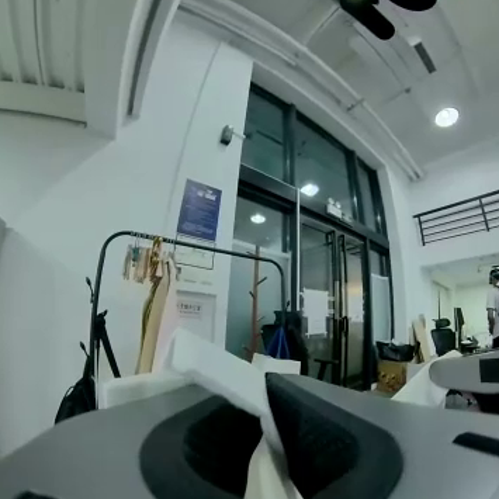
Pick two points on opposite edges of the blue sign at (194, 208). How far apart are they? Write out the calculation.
Physical size: about 27.9 cm
Edge pixels: (182, 206), (217, 214)
Size in pixels = sqrt((217 - 182)^2 + (214 - 206)^2) = 36 px
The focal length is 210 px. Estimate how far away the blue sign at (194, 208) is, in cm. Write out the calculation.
Distance = focal length * physical size / size in pixels = 210 * 27.9 / 36 = 162.8 cm
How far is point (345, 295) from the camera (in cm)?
291.6
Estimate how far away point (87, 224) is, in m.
1.114
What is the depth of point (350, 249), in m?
3.278
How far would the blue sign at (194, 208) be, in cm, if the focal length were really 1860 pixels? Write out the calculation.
Distance = focal length * physical size / size in pixels = 1860 * 27.9 / 36 = 1441.5 cm
